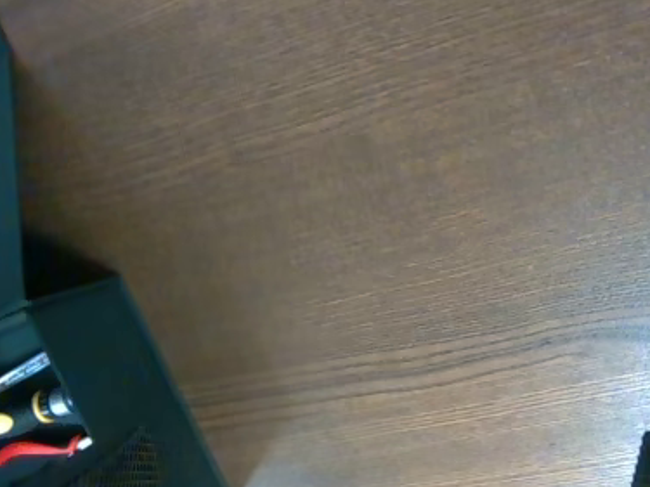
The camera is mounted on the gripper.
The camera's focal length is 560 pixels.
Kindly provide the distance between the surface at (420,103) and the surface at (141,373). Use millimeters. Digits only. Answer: 250
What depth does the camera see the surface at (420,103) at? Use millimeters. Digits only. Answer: 331
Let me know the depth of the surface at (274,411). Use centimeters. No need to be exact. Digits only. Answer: 39
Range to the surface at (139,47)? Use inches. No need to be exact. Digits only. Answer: 15
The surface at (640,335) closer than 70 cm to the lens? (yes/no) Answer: yes
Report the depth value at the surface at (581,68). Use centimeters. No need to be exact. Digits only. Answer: 30
